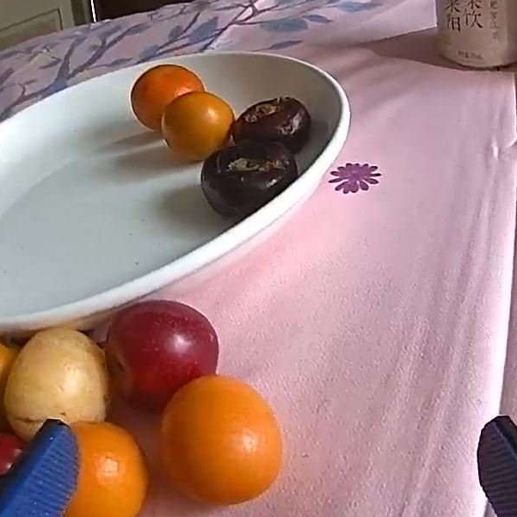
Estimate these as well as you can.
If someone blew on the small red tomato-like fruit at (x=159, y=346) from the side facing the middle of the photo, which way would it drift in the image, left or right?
Left
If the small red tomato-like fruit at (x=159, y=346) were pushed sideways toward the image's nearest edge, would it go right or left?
Left
